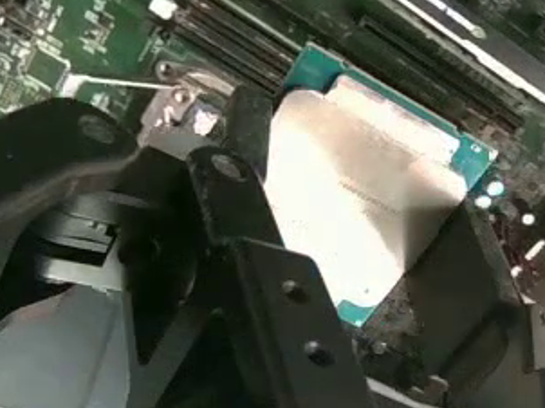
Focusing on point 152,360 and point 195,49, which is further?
point 195,49

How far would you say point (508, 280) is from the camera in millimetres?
128

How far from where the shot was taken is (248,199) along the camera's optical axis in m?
0.11

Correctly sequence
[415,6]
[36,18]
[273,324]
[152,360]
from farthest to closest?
[36,18]
[415,6]
[152,360]
[273,324]

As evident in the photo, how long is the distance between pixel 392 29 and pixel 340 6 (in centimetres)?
2.5

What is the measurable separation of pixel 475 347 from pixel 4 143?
0.274ft

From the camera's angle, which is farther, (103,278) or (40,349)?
(40,349)

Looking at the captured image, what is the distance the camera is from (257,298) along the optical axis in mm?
82

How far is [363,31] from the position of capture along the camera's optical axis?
0.31 metres

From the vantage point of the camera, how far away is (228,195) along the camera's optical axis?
4.14 inches

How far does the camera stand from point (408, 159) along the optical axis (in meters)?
0.14

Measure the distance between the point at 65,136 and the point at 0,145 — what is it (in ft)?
0.03

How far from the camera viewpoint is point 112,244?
4.18 inches

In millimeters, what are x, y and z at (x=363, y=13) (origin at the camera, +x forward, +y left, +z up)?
(309, -40, 82)

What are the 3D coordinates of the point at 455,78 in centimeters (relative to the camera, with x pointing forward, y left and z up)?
(31.5, -8.2, 5.6)

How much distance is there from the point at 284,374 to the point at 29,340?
0.28m

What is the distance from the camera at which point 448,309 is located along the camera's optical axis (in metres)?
0.13

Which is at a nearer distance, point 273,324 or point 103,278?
point 273,324

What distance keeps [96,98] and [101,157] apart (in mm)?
244

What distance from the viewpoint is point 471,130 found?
0.34 meters

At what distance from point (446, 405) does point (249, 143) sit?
5.7 centimetres

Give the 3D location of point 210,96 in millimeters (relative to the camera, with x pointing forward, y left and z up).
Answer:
(326, 28, 49)

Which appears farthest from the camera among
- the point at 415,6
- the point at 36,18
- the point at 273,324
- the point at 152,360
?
the point at 36,18
